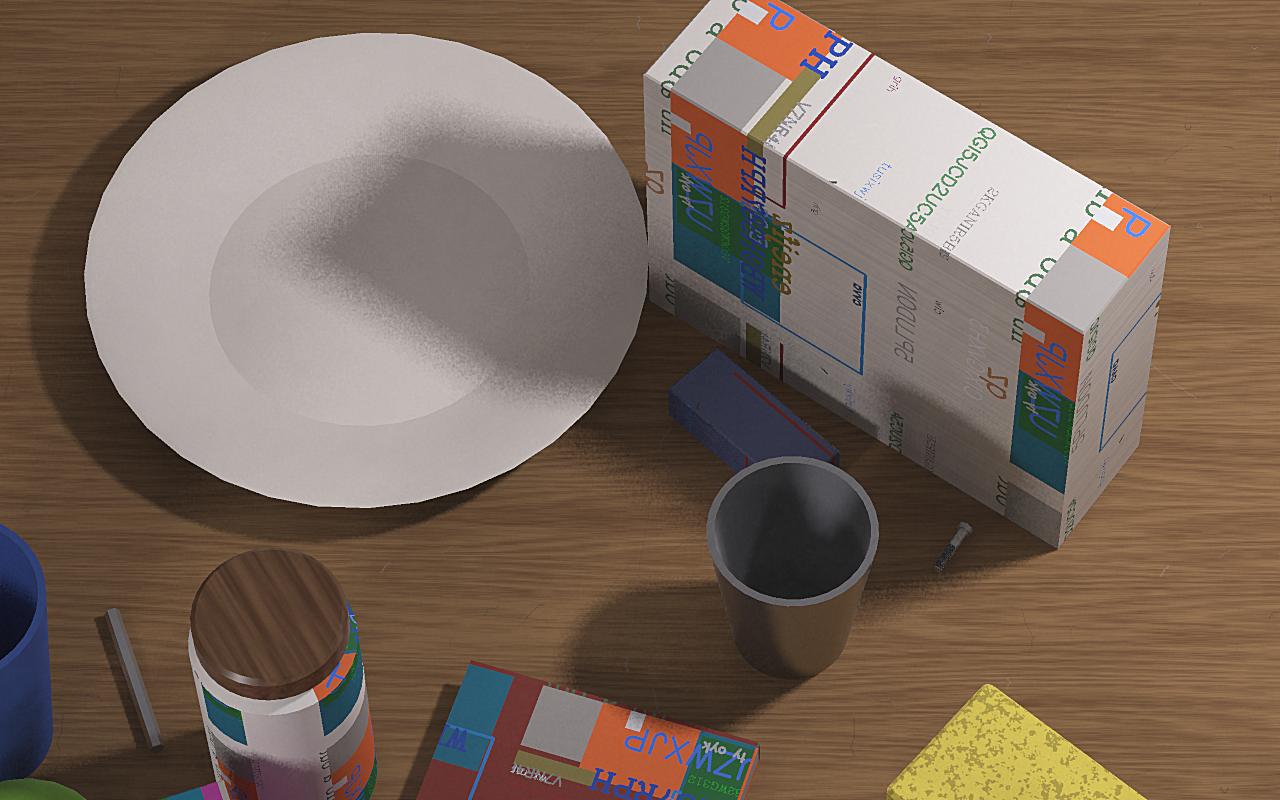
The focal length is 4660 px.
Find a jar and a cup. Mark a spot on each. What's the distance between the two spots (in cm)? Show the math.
Jar: at (282, 680), depth ≈ 170.2 cm
Cup: at (792, 561), depth ≈ 186.0 cm
Offset in the image plane ≈ 19.5 cm
Depth offset = 186.0 − 170.2 = 15.8 cm
Distance = √(offset in the image plane² + depth offset²) = √(19.5² + 15.8²) = 25.1 cm
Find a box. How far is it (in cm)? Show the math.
Pixel: (900, 260)
Opposite edges: (644, 101), (1144, 405)
Apparent size = √((1144 − 644)² + (405 − 101)²) = 585 px
Real size ≈ 23.7 cm
Distance = focal length × real size ÷ apparent size = 4660 × 23.7 ÷ 585 = 188.8 cm
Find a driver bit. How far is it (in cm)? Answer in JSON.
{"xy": [134, 680], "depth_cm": 184.9}
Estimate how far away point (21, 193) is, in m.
1.976
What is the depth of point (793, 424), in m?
1.885
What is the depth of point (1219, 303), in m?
1.937
